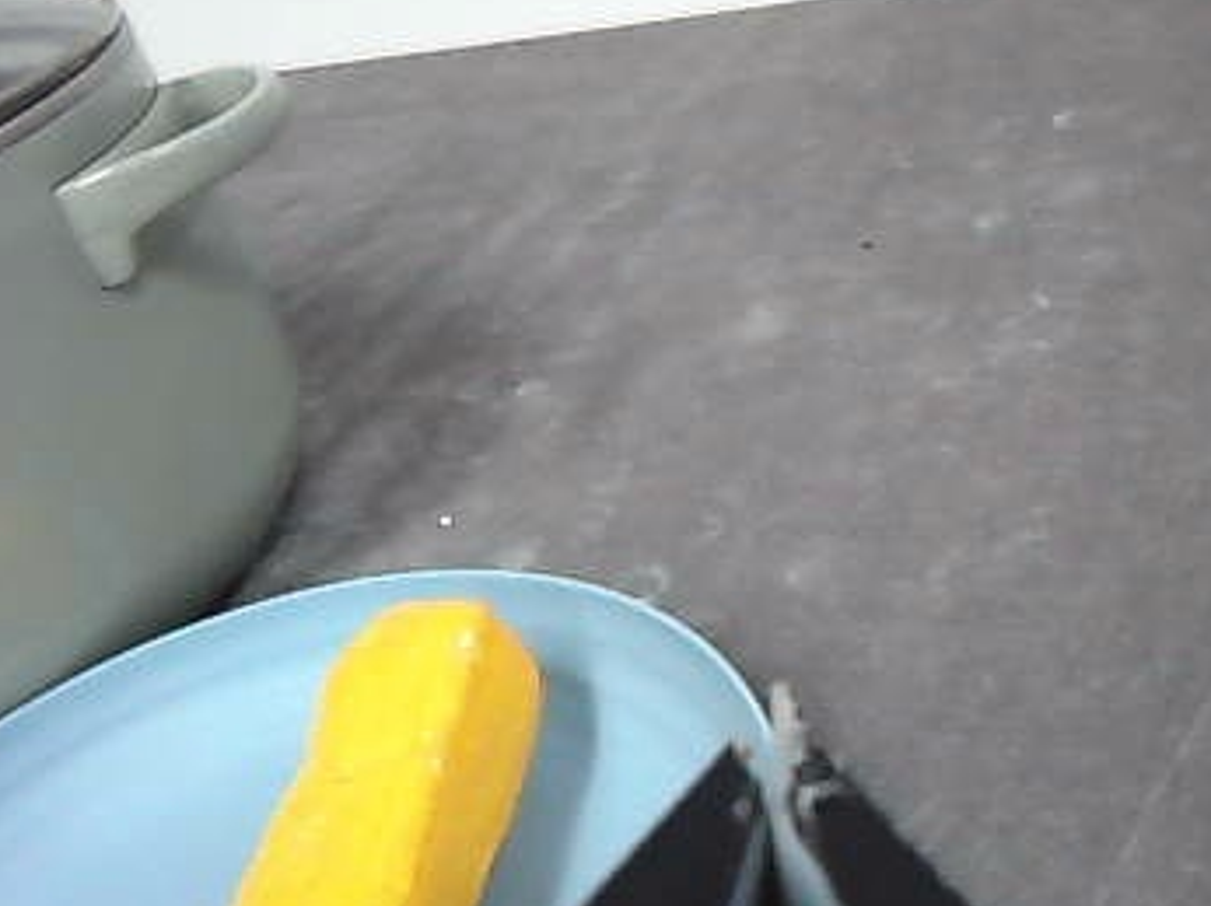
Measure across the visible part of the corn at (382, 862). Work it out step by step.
Real size ≈ 4.0 cm
Edges: (273, 815), (482, 905)
Size in pixels = √((482 − 273)² + (905 − 815)²) = 228 px
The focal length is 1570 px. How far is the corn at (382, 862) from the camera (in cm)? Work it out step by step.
Depth = focal length × real size ÷ size in pixels = 1570 × 4.0 ÷ 228 = 27.5 cm
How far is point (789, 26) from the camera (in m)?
0.74
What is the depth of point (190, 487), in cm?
37.2
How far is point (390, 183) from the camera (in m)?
0.67
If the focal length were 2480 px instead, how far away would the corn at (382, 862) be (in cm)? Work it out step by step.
Depth = focal length × real size ÷ size in pixels = 2480 × 4.0 ÷ 228 = 43.5 cm
